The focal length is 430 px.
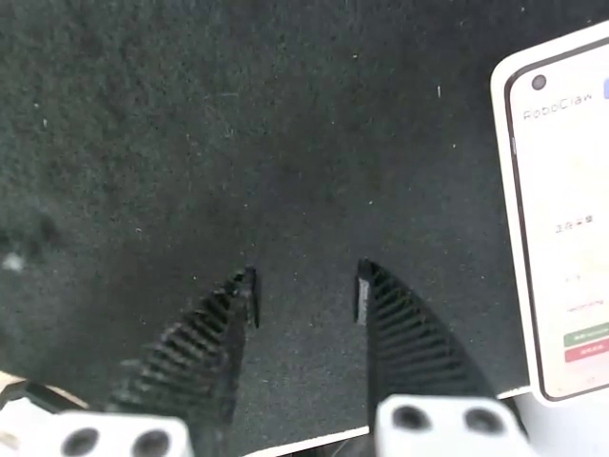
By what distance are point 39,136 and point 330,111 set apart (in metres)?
0.10

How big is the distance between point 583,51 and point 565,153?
0.114 ft

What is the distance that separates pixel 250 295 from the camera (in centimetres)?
11.9

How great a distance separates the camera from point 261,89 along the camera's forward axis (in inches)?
5.74

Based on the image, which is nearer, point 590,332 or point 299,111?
point 299,111

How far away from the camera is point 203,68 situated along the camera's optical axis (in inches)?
5.62

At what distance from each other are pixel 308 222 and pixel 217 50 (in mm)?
68

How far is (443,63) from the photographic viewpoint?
144mm

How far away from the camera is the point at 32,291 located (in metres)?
0.17

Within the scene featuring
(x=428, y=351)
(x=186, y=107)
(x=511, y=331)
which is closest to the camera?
(x=428, y=351)

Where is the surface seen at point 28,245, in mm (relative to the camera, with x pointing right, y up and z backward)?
(-103, -8, -165)

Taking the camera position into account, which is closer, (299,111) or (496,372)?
(299,111)

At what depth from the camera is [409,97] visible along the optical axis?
0.486 ft

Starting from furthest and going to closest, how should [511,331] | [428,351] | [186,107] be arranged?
[511,331] → [186,107] → [428,351]

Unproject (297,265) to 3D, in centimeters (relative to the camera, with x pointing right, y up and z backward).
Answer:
(0.0, -1.6, -17.2)

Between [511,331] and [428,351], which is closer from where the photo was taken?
[428,351]

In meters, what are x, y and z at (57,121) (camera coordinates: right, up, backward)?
(-0.082, 0.035, -0.148)

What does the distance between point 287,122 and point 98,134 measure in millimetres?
66

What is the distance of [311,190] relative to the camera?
160 millimetres

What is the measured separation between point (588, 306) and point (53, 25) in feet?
0.75

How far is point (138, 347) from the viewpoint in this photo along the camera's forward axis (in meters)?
0.18

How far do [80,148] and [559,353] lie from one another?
8.47 inches

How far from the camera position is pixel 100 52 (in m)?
0.14
